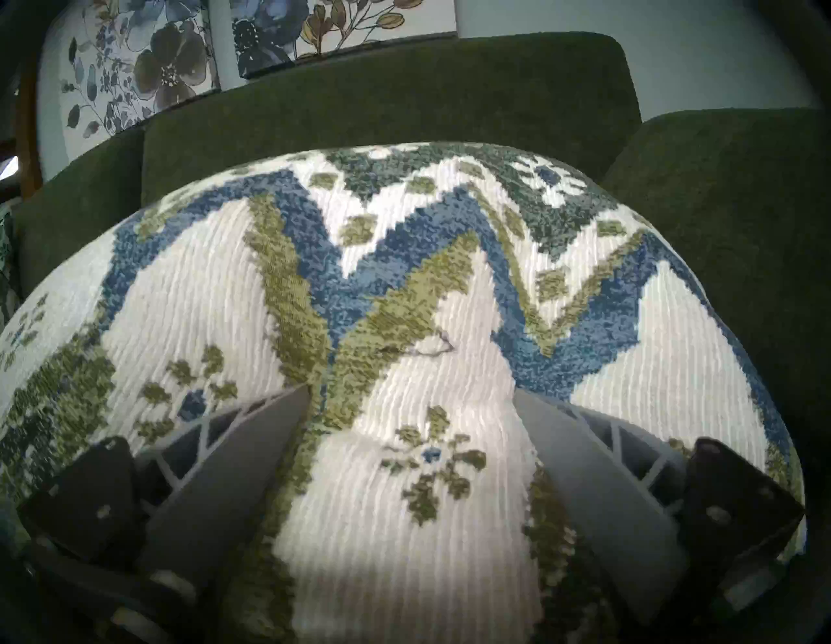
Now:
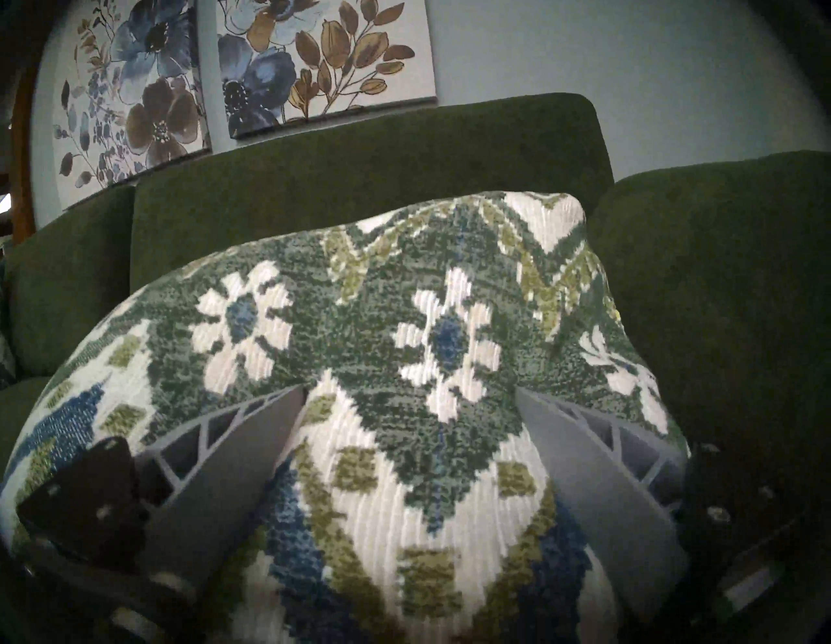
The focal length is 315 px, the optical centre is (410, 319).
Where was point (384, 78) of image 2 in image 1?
[402, 12]
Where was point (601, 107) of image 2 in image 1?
[628, 54]
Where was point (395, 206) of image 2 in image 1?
[414, 138]
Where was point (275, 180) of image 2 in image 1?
[288, 113]
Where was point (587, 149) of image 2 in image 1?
[616, 89]
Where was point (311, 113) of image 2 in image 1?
[324, 49]
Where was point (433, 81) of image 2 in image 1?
[454, 14]
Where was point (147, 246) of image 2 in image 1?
[157, 186]
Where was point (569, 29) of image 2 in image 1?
out of view
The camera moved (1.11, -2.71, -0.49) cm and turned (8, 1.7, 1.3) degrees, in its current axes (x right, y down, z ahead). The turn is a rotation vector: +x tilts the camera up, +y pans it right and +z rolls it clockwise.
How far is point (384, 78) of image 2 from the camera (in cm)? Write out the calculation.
In image 1: (402, 12)
Lens distortion: too large to triangulate
Depth by eye ~ 78.1 cm
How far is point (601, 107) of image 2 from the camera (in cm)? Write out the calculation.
In image 1: (628, 54)
Lens distortion: too large to triangulate
Depth by eye ~ 77.9 cm
